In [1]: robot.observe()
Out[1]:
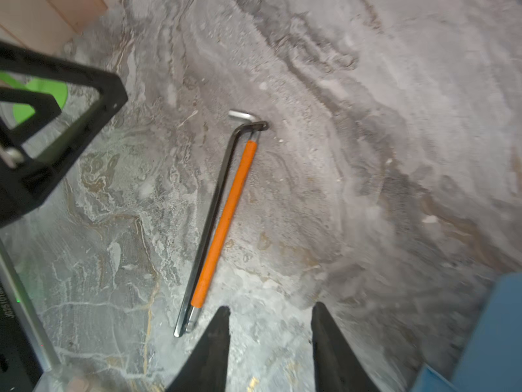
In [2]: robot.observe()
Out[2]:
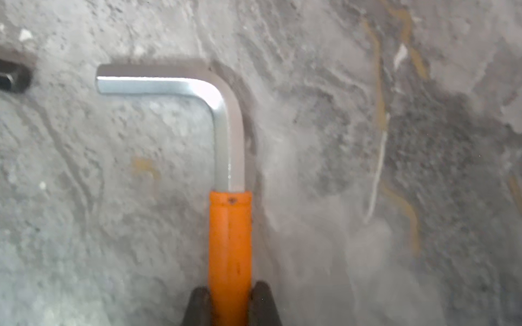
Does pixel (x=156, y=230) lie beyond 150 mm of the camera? No.
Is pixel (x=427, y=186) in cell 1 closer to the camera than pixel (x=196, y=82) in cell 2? No.
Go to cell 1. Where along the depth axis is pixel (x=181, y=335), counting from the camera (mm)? 202 mm.
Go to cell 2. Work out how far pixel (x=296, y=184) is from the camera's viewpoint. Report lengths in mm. 107 mm.
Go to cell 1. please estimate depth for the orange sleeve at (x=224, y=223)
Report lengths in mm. 214 mm.
